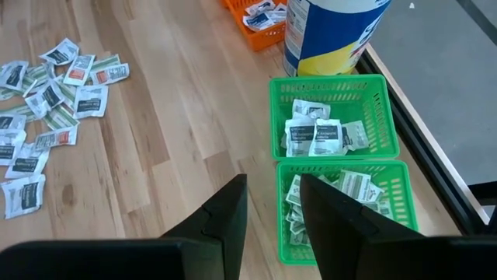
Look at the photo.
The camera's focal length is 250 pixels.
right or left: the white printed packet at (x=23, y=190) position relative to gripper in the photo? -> left
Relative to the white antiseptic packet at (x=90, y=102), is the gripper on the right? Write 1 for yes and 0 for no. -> 1
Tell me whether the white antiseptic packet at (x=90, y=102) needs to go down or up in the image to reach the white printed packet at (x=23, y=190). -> down
